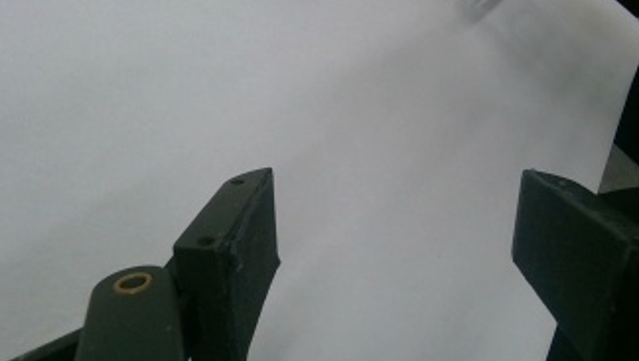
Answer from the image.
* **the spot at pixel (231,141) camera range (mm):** 195
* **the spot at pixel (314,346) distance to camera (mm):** 160
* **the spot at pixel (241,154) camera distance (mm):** 193
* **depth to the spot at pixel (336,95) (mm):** 232
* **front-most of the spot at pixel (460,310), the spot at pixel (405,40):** spot at pixel (460,310)
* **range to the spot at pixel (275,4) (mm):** 253
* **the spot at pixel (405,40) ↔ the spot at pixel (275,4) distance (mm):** 87
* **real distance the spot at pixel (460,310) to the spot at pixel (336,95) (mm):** 126
